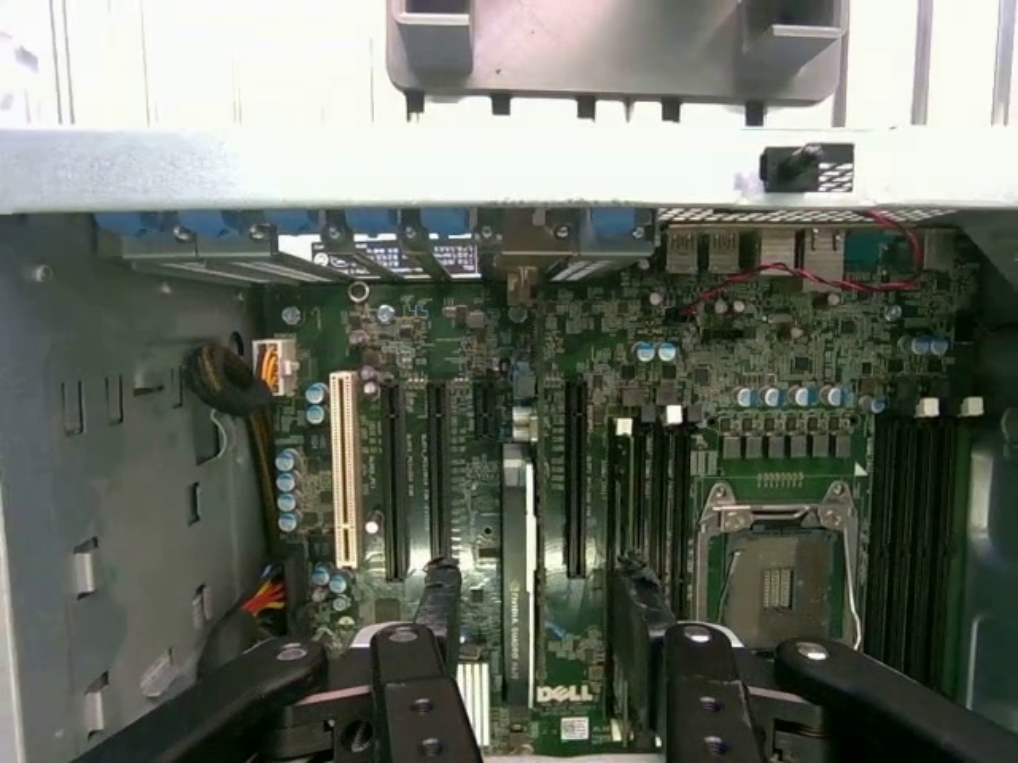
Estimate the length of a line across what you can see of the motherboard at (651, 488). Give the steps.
True size ~ 30.8 cm
Endpoints: (281, 514), (952, 468)
Size in pixels = sqrt((952 - 281)**2 + (514 - 468)**2) = 673 px
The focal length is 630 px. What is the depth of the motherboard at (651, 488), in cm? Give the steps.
Depth = focal length * true size / size in pixels = 630 * 30.8 / 673 = 28.8 cm
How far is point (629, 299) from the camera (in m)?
0.279
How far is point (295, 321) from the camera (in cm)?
27.4
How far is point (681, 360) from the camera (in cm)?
28.2
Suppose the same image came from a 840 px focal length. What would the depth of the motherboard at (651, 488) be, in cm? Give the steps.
Depth = focal length * true size / size in pixels = 840 * 30.8 / 673 = 38.4 cm
